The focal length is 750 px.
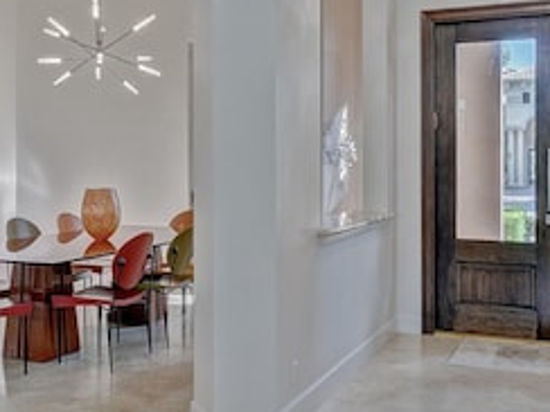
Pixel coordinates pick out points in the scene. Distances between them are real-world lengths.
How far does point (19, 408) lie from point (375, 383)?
2.05 metres

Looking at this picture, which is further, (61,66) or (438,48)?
(61,66)

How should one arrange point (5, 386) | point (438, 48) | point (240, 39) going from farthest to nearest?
point (438, 48) > point (5, 386) > point (240, 39)

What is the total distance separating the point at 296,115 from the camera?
3.80m

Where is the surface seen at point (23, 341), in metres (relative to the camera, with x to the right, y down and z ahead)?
(-1.65, 0.87, 4.88)

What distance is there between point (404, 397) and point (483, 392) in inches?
19.0

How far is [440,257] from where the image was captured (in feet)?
19.0

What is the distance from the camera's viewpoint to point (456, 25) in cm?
561

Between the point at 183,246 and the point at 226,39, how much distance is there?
2.14m

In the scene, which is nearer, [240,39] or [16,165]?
[240,39]

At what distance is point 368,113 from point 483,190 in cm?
104

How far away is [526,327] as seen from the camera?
5610mm

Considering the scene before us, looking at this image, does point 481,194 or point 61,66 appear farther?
point 61,66

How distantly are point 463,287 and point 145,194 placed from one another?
3.46 metres

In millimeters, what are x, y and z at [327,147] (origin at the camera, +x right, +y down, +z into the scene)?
(478, -548, 6824)

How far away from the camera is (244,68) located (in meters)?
3.46

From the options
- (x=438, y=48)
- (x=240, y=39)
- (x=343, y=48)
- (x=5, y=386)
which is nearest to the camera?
(x=240, y=39)

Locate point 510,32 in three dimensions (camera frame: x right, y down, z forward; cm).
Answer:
(173, -129, 548)

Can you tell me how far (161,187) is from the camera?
25.4 ft

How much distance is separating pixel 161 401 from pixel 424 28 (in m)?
3.35

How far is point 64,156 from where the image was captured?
731 cm

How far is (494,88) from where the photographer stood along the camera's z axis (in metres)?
5.57

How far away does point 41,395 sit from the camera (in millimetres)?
4280
